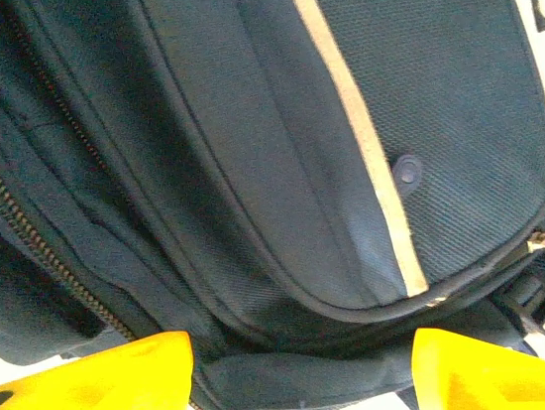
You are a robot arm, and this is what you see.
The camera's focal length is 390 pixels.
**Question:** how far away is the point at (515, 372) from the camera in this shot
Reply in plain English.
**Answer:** The estimated depth of the point at (515, 372) from the camera is 6.8 cm.

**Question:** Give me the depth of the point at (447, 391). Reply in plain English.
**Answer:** Measured from the camera, the point at (447, 391) is 7.1 cm away.

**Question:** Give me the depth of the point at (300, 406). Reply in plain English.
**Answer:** The point at (300, 406) has a depth from the camera of 14.0 cm.

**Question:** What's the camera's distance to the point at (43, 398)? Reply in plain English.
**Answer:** Relative to the camera, the point at (43, 398) sits at a depth of 6.5 cm.

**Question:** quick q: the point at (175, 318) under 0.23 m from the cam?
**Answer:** Yes.

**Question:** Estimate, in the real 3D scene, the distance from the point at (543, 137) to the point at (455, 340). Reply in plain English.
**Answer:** The actual distance between the point at (543, 137) and the point at (455, 340) is close to 13.9 cm.

